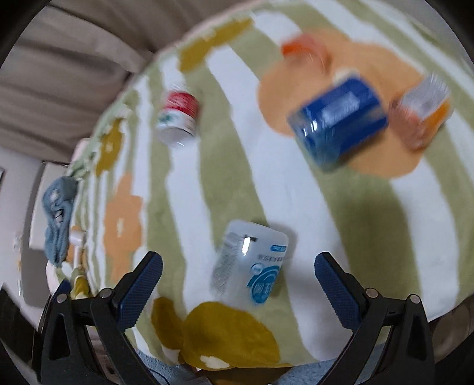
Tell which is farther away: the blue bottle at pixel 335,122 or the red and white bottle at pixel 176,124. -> The red and white bottle, by depth.
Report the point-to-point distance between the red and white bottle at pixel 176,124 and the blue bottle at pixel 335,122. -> Just about 239 mm.
